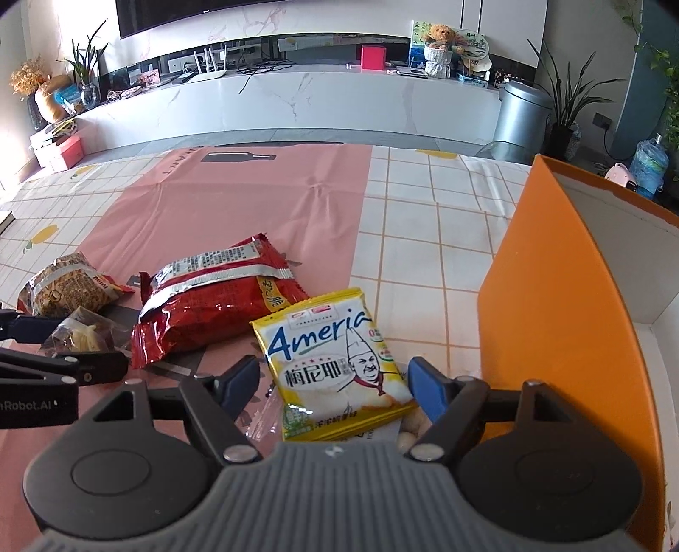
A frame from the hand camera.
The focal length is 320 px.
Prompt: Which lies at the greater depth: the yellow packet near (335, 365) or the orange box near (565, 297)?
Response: yellow packet

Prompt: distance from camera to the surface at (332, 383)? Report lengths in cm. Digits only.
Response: 14.1

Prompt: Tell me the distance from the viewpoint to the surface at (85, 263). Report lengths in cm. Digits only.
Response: 20.5

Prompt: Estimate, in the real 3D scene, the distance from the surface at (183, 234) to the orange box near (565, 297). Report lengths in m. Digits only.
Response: 0.284

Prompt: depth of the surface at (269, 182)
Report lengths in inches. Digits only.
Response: 12.4

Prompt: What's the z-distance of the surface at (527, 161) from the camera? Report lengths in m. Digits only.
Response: 1.228

